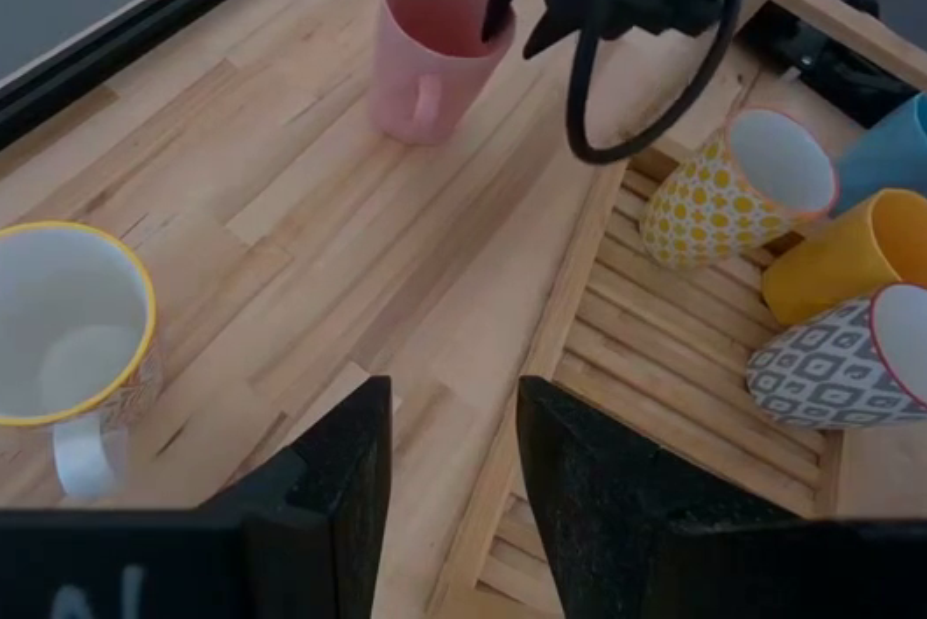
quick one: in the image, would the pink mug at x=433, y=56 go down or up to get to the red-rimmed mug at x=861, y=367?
down
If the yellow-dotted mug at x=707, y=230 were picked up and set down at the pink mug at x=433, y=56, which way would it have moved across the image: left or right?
left
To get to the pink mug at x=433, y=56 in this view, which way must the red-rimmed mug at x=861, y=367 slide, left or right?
left
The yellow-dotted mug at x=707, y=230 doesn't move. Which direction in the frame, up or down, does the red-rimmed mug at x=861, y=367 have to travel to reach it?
up
